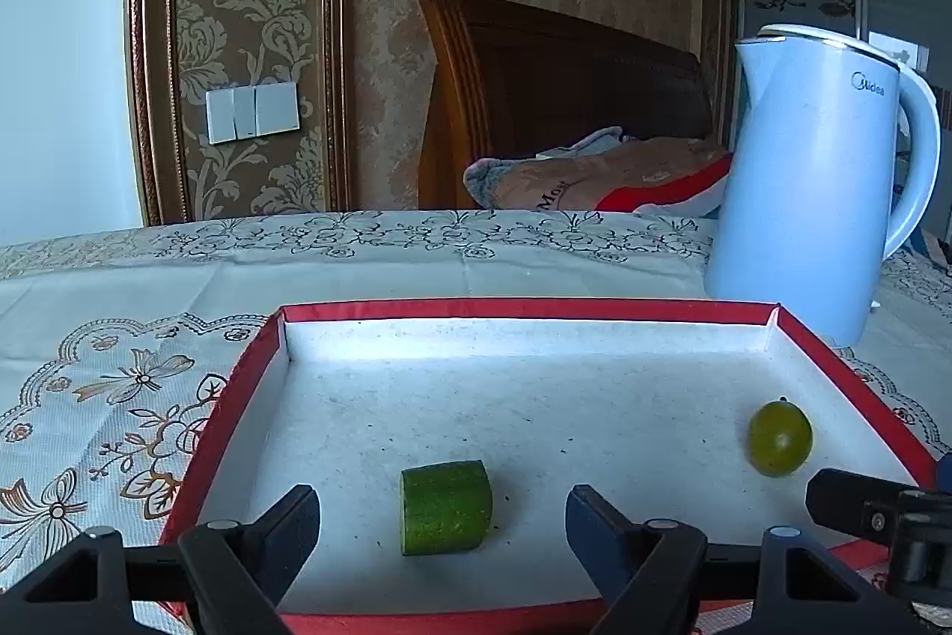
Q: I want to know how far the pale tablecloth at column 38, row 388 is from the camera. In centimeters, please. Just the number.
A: 28.6
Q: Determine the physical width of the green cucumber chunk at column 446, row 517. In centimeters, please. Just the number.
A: 3.1
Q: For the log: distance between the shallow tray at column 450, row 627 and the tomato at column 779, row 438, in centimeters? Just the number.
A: 17.0
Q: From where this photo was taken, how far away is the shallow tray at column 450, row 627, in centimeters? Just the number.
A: 14.6
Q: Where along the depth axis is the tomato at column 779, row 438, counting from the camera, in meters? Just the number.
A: 0.218
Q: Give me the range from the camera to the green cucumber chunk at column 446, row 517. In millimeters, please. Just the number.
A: 183
